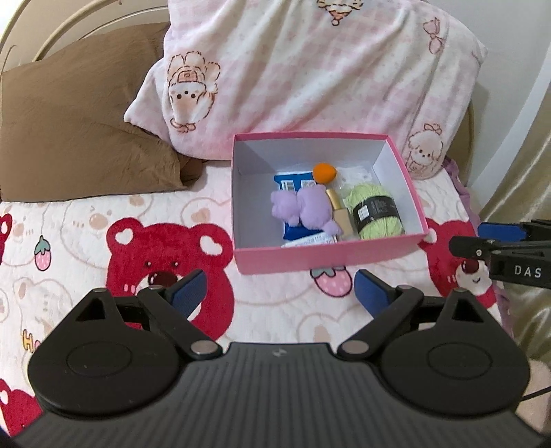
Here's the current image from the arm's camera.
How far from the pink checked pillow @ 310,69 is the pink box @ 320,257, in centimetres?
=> 30.6
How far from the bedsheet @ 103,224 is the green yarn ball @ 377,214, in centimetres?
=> 50.5
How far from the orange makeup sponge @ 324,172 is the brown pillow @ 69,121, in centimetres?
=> 52.3
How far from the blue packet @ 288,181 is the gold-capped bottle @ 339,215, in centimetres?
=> 11.4
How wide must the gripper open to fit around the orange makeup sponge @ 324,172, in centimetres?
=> 4.4
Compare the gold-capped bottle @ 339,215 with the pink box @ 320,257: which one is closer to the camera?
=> pink box
